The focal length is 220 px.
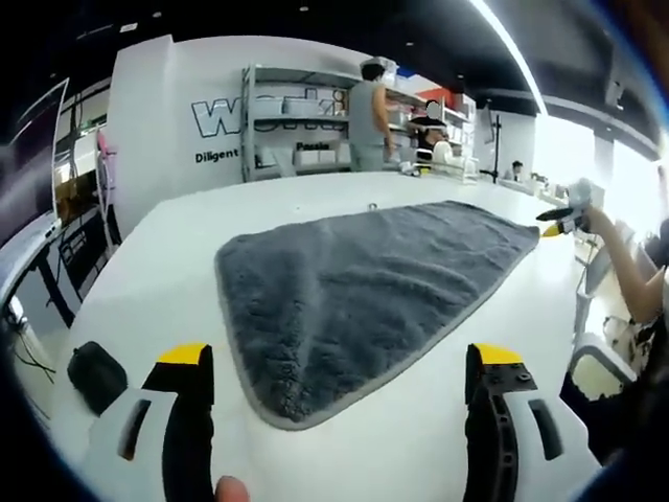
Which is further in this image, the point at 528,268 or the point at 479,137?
the point at 479,137

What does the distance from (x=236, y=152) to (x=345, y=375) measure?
2735mm

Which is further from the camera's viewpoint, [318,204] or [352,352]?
[318,204]

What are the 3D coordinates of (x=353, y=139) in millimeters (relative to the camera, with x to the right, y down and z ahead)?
(153, -1116, 2014)

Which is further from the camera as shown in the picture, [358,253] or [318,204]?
[318,204]

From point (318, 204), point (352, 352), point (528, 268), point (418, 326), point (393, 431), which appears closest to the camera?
point (393, 431)

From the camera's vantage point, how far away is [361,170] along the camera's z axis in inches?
82.30

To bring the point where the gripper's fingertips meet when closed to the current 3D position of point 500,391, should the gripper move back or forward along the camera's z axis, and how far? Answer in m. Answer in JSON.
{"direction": "back", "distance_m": 0.067}

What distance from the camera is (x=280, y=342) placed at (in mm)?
167

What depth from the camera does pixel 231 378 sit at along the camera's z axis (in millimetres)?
136

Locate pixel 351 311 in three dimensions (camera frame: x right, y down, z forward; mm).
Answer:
(13, 56, 206)

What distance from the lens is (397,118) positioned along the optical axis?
2701 mm

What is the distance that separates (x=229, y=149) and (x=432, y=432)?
2.808 meters

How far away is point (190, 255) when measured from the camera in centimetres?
31.2

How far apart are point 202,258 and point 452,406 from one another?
36.4cm

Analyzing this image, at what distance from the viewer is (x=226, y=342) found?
0.167 metres

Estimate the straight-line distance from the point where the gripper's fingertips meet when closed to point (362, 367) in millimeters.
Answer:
49

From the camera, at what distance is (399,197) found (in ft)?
2.268

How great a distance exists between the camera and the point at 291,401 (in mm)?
120

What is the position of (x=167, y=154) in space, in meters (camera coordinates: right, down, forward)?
(-1.901, -1.086, 1.751)

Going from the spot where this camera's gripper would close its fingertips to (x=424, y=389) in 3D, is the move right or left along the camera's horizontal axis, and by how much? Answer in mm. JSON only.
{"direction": "right", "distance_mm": 66}

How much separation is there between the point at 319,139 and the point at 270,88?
0.997 meters

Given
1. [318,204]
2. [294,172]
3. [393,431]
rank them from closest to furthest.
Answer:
[393,431] → [318,204] → [294,172]

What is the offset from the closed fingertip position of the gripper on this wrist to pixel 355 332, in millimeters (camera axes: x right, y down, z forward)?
(18, 19, 59)

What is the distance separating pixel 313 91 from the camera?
2.403 m

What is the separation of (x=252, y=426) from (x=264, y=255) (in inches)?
8.91

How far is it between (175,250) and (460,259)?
0.482 meters
